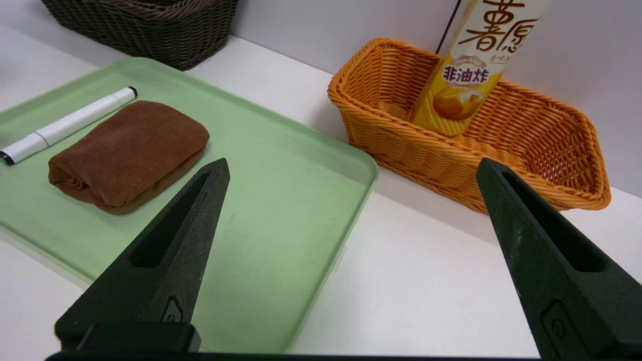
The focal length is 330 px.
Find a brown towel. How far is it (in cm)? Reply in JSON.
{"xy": [139, 151], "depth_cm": 28.4}
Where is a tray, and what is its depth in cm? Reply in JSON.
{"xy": [304, 177], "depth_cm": 36.5}
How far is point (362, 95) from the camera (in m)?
0.433
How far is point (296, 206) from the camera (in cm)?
33.6
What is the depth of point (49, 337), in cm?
22.6
